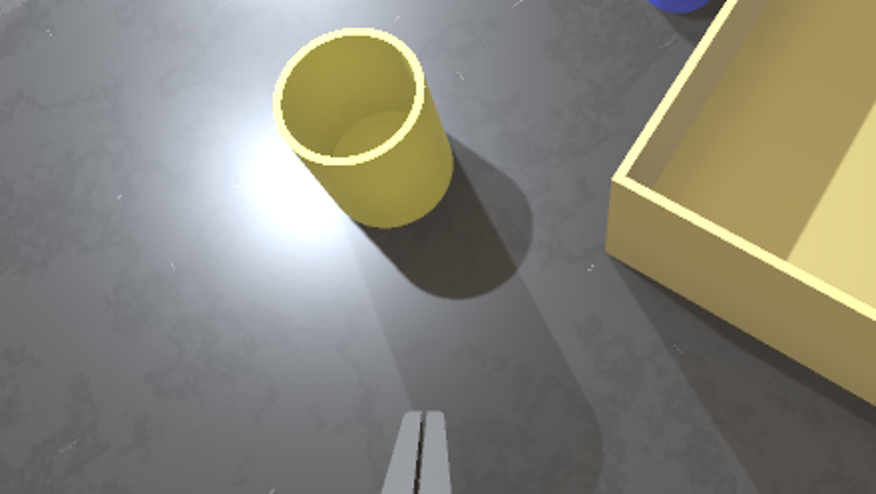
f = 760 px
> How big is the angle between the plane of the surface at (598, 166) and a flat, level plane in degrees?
0 degrees
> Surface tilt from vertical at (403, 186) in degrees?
0 degrees
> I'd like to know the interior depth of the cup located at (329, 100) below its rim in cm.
8.8cm
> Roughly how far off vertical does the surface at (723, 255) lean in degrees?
0 degrees
